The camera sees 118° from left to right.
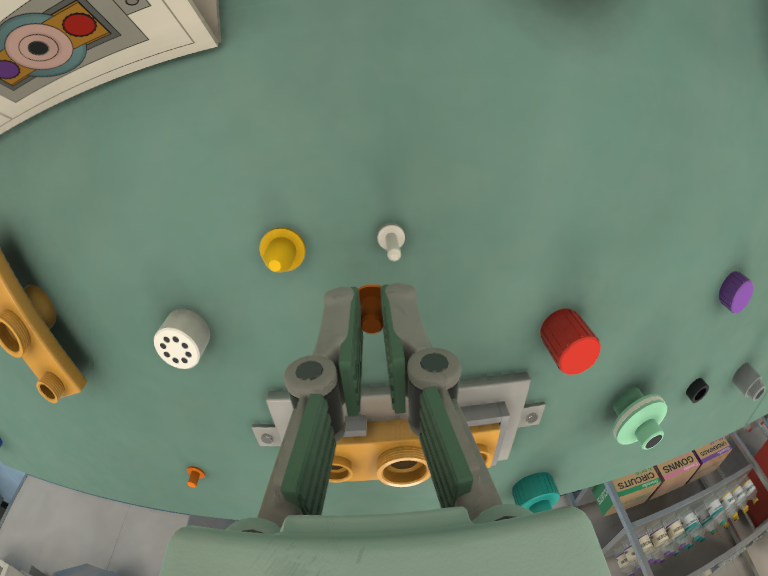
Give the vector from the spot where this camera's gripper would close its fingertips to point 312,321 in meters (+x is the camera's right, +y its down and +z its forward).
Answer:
(-0.037, 0.003, 0.079)

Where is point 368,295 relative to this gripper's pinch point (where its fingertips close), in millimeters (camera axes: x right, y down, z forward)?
(-2, -14, 16)

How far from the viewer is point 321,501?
8.4cm

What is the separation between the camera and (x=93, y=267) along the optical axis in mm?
188

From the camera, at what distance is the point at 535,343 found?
23.2 cm

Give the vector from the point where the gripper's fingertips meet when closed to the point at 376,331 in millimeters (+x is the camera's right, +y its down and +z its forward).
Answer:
(1, 0, 7)

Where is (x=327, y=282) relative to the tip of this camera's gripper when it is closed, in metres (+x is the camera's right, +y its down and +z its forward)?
(-0.027, -0.020, 0.067)

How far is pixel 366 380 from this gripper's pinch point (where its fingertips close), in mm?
113

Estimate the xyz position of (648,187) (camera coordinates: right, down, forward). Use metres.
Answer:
(0.159, -0.060, 0.180)

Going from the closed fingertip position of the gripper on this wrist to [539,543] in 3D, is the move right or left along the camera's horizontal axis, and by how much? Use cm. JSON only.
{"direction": "right", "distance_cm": 2.7}

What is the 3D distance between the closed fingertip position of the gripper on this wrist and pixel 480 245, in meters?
0.091

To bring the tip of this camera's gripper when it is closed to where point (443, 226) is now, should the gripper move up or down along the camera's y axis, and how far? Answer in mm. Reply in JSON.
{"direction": "up", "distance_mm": 48}

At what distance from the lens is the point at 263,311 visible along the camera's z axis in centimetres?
20.9

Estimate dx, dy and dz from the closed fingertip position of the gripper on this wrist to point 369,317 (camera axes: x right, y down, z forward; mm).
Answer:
(-1, -6, 4)

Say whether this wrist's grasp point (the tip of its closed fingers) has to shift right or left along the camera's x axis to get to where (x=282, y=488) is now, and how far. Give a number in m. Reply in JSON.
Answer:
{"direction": "left", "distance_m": 0.017}

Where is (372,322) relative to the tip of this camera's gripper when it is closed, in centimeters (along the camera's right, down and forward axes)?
(0.0, -0.4, 0.5)

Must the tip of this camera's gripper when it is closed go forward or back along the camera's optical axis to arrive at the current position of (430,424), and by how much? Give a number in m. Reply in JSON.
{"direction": "back", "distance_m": 0.049}

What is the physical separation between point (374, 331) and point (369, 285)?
19mm
